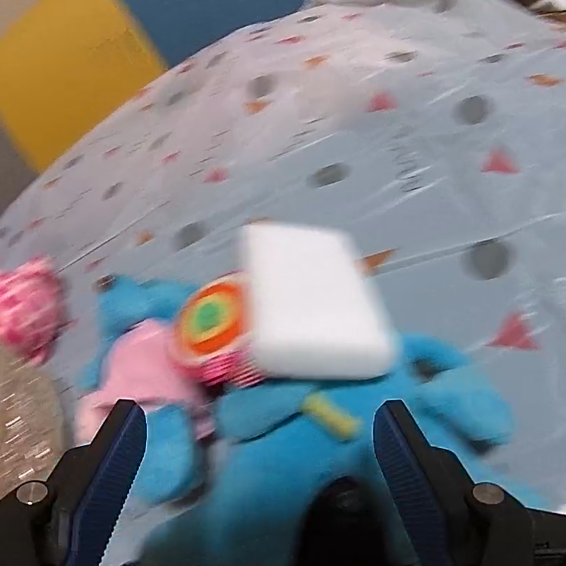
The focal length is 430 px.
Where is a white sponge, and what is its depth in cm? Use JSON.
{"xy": [317, 314], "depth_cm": 16.7}
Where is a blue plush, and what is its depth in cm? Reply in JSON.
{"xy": [242, 531], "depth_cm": 16.0}
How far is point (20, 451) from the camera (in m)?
0.242
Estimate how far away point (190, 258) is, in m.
0.382
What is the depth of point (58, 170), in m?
0.708
